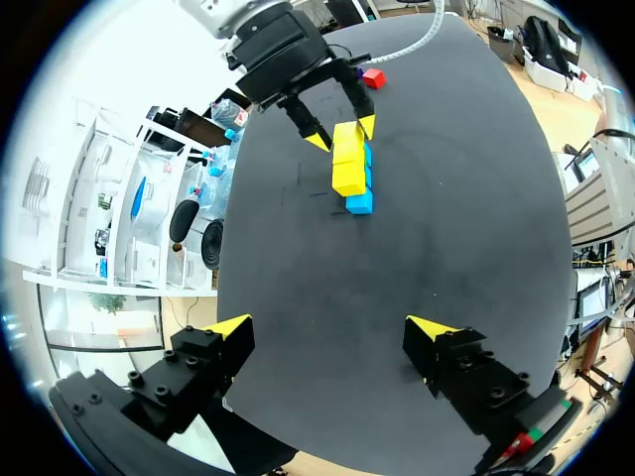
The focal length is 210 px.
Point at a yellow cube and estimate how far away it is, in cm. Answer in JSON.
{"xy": [349, 176], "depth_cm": 22.3}
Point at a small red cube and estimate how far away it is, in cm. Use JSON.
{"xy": [373, 78], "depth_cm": 29.6}
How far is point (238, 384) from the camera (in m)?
0.373
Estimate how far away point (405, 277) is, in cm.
26.3
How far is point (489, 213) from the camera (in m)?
0.217
